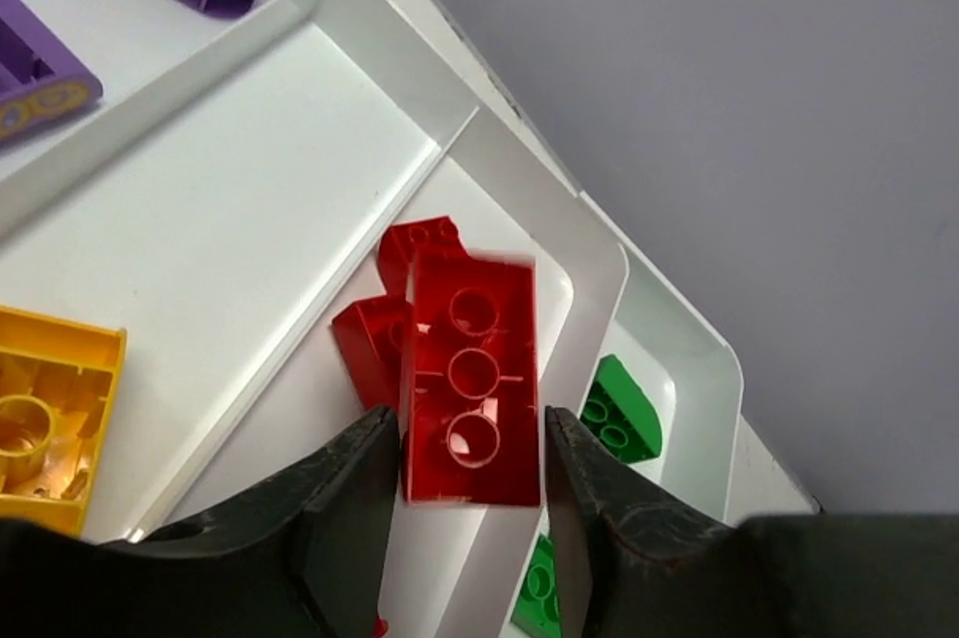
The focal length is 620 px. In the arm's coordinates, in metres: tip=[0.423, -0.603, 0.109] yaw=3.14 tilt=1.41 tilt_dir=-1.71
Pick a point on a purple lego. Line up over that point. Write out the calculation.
Purple lego: pixel (46, 82)
Going straight down, the gripper lands at: (469, 419)
Offset right in the image ≈ -0.106 m
Offset up in the image ≈ 0.091 m
Image right, in the arm's axes = (cos(yaw), sin(yaw)) = (cos(3.14), sin(3.14)) = (-1.000, 0.002)
Image up, in the arm's axes = (-sin(yaw), cos(yaw)) = (-0.002, -1.000)
Move = offset right · image right + offset up · image up = -0.106 · (-1.000, 0.002) + 0.091 · (-0.002, -1.000) = (0.106, -0.091) m
New position = tip + move = (0.423, -0.603) + (0.106, -0.091) = (0.529, -0.694) m
Distance to move = √(0.106² + (-0.091)²) = 0.140 m
Lined up before the move (within 0.02 m)? 0.140 ≥ 0.02, so no
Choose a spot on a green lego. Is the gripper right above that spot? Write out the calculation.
Green lego: pixel (618, 414)
Going straight down, the gripper lands at: (469, 419)
Offset right in the image ≈ 0.128 m
Offset up in the image ≈ 0.050 m
Image right, in the arm's axes = (cos(yaw), sin(yaw)) = (cos(3.14), sin(3.14)) = (-1.000, 0.002)
Image up, in the arm's axes = (-sin(yaw), cos(yaw)) = (-0.002, -1.000)
Move = offset right · image right + offset up · image up = 0.128 · (-1.000, 0.002) + 0.050 · (-0.002, -1.000) = (-0.128, -0.050) m
New position = tip + move = (0.423, -0.603) + (-0.128, -0.050) = (0.295, -0.653) m
Distance to move = √((-0.128)² + (-0.050)²) = 0.137 m
Lined up (within 0.02 m)? 0.137 ≥ 0.02, so no
